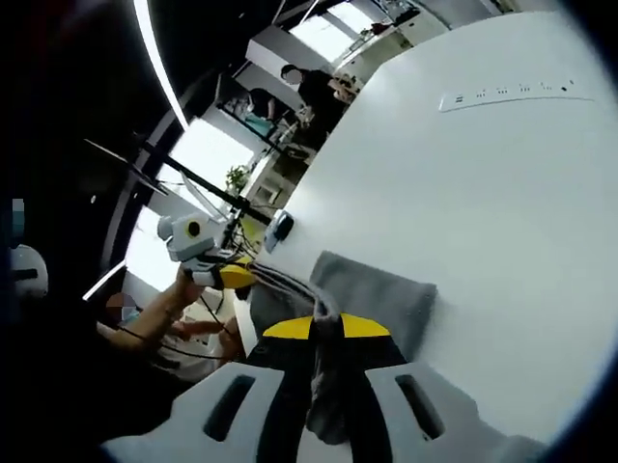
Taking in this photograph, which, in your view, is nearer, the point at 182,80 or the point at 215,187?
the point at 215,187

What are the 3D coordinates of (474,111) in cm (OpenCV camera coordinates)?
(22.4, -16.6, 19.8)

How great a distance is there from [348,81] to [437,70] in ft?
9.062

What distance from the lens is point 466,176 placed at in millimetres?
180

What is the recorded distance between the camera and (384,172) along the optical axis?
0.310 metres

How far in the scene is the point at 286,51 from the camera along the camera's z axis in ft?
9.174

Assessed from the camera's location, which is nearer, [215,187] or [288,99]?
[215,187]

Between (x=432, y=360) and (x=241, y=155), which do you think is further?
(x=241, y=155)

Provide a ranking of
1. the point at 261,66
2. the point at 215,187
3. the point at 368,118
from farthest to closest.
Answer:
the point at 261,66 → the point at 215,187 → the point at 368,118

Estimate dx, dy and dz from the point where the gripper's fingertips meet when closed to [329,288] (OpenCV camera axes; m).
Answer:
(0.000, 0.026, 0.125)

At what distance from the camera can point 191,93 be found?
8.554ft

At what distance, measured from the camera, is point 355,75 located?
2.450 m

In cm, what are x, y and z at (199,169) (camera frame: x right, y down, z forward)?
(-247.2, -114.2, 353.3)

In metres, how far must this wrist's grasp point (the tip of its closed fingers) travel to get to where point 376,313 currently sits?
0.077

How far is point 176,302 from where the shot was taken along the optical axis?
298 mm

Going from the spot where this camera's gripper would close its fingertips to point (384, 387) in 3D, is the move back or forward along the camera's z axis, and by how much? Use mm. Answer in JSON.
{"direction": "back", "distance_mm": 79}

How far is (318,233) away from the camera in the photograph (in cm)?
38.0

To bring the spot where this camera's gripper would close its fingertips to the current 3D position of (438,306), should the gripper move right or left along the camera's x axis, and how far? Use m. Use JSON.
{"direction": "right", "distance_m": 0.088}

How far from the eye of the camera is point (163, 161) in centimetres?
62.2

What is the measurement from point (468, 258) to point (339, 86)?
6.822 feet

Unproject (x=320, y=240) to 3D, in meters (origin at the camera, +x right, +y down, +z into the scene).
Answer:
(-0.001, 0.027, 0.362)

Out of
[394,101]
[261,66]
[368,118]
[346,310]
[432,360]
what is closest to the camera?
[432,360]

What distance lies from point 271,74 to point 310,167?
4391 mm

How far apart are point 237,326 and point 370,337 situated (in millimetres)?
721

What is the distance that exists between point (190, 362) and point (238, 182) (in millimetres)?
2538

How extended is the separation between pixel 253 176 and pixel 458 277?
2513mm

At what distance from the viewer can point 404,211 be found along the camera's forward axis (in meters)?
0.237
